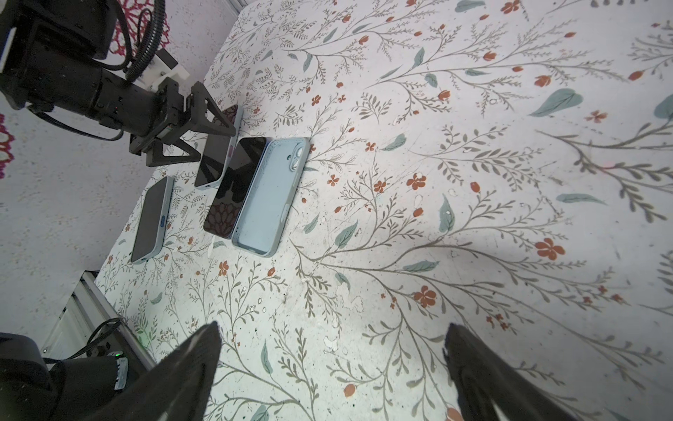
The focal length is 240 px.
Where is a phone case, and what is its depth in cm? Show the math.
Location: (258, 230)
Opposite edges: (251, 252), (289, 138)
Span in pixels = sqrt((289 - 251)**2 + (252 - 138)**2) = 120 px
Physical span ~ 15.5 cm
Distance = focal length * physical span / span in pixels = 240 * 15.5 / 120 = 31.0 cm
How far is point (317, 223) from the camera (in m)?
0.260
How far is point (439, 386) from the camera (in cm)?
16.1
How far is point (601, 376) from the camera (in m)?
0.130
